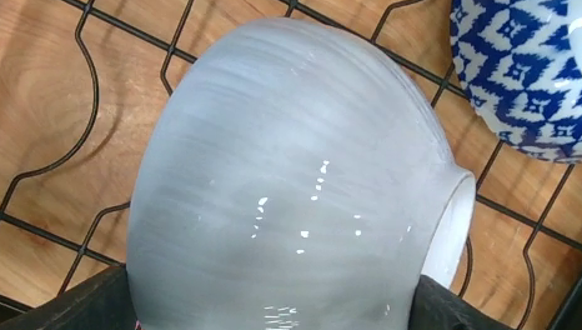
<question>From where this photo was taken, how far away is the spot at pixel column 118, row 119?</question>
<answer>23.9 cm.</answer>
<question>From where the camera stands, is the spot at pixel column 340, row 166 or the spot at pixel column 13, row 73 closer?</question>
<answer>The spot at pixel column 340, row 166.</answer>
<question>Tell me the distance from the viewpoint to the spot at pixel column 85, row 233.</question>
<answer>24.1 cm.</answer>
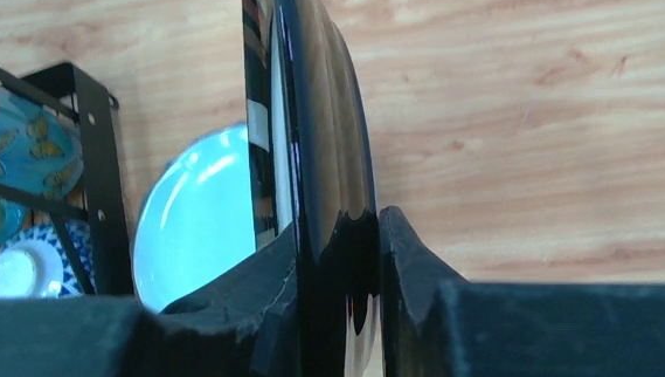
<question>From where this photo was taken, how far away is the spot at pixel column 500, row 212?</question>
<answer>42.1 cm.</answer>
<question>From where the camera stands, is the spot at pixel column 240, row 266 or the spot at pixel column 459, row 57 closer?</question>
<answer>The spot at pixel column 240, row 266.</answer>
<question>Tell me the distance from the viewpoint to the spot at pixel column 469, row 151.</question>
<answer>44.0 cm.</answer>
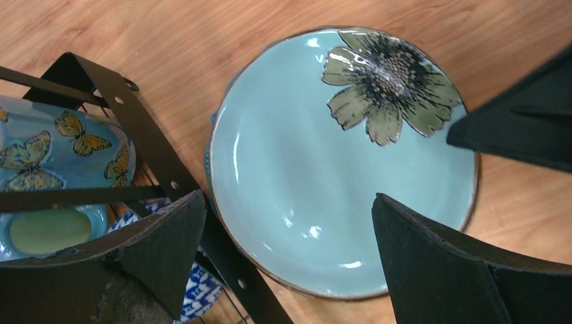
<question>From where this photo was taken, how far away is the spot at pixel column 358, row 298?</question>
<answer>20.9 cm.</answer>
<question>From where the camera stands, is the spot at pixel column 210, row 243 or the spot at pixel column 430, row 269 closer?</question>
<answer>The spot at pixel column 430, row 269.</answer>
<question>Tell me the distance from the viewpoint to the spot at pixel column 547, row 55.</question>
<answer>22.3 cm.</answer>
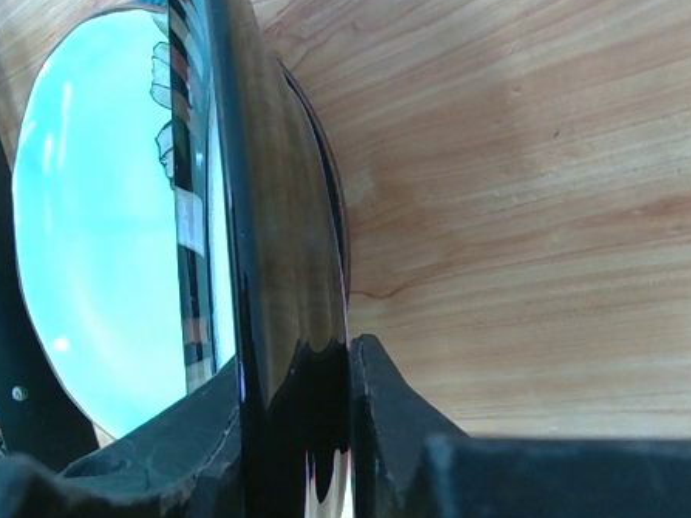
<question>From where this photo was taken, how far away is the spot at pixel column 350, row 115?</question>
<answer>27.8 cm.</answer>
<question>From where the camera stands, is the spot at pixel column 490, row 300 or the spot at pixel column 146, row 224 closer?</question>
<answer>The spot at pixel column 490, row 300.</answer>
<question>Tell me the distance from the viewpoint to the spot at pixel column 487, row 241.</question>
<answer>24.8 cm.</answer>
